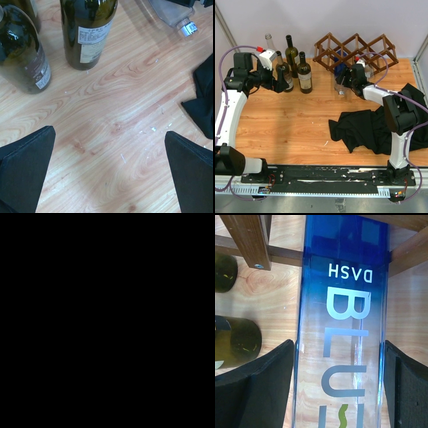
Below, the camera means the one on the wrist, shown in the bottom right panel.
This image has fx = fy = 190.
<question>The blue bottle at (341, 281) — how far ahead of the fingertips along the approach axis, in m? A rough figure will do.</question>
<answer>About 0.02 m</answer>
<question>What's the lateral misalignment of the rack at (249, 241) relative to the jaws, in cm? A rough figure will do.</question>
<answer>6 cm left</answer>
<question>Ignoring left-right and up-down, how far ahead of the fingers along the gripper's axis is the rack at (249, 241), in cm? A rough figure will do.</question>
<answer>About 4 cm</answer>
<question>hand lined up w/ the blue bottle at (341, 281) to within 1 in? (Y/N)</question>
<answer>N</answer>
